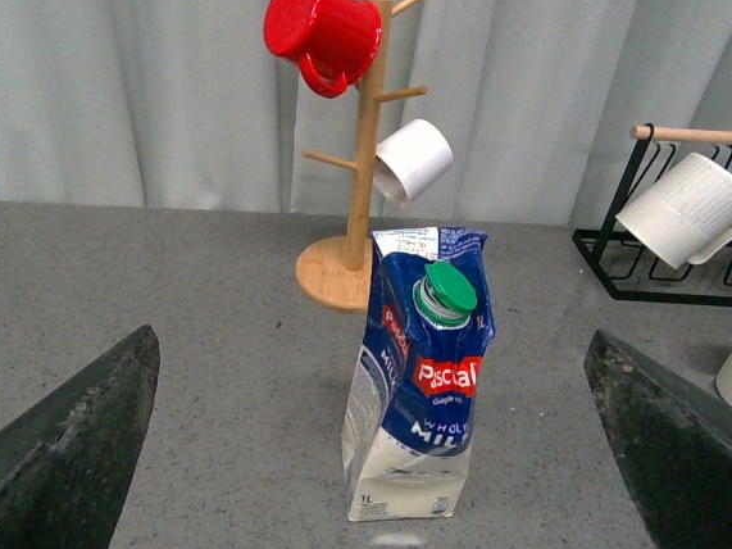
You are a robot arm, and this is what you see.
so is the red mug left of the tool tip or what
yes
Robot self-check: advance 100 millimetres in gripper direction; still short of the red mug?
yes
